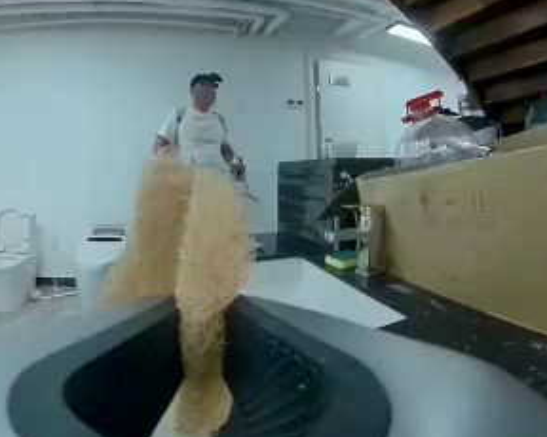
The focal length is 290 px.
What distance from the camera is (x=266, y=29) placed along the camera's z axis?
2560 mm

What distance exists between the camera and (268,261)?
86.9 centimetres

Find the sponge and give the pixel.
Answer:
[185, 232]

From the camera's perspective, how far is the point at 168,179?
0.357 feet

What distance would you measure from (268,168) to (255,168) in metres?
0.15

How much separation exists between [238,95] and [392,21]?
189.0cm

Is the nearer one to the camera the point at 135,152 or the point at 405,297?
the point at 405,297

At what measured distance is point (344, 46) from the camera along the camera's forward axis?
308.8 cm

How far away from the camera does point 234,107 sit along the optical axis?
268.3 centimetres

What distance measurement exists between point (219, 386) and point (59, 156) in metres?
2.71

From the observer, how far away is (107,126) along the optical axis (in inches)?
85.13

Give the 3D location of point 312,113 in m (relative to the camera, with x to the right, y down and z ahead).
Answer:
(0.456, -1.130, 3.024)

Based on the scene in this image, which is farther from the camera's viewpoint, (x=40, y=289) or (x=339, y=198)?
(x=40, y=289)

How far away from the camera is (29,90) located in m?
1.79

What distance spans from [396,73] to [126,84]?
3298 millimetres

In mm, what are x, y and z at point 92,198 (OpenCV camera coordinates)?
(-1584, -123, 2202)

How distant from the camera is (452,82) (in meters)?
3.67
